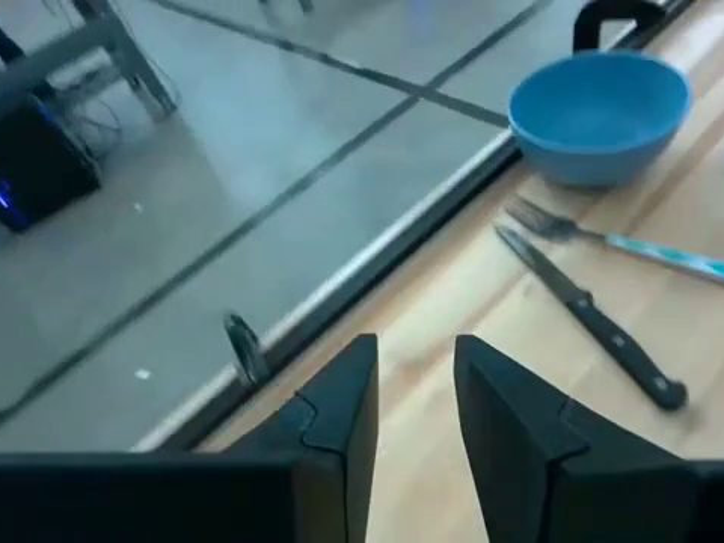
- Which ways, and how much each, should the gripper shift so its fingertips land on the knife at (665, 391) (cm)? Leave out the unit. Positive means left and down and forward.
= [-17.7, 12.4, 17.6]
